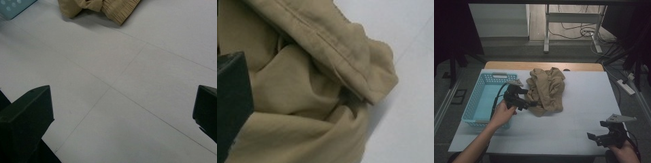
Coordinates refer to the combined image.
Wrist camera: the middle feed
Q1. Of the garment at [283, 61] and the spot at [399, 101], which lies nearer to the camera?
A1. garment at [283, 61]

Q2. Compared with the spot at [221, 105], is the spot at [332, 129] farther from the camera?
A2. Yep

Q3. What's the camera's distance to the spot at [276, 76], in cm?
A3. 16.1

